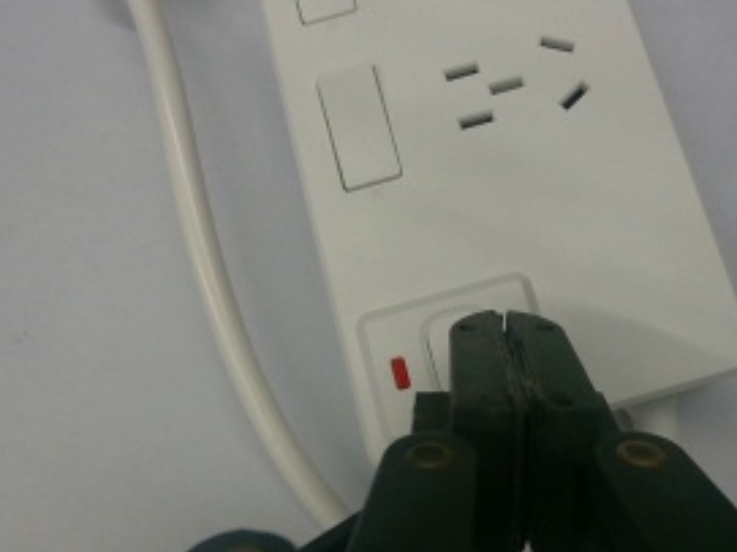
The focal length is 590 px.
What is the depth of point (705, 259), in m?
0.126
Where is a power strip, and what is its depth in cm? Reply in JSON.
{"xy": [501, 188], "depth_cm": 13.0}
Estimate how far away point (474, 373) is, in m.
0.084
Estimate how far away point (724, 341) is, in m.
0.123
